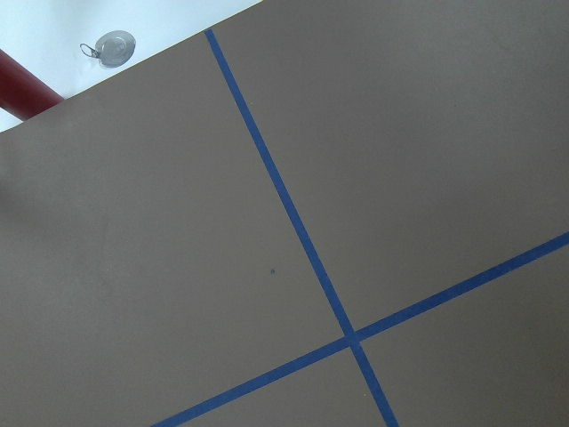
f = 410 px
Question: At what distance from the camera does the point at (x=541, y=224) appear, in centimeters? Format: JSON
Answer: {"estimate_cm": 39.0}

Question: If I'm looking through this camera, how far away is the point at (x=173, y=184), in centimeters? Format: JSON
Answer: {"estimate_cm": 46.4}

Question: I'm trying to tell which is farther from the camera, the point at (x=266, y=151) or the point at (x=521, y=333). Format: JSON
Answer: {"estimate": "point at (x=266, y=151)"}

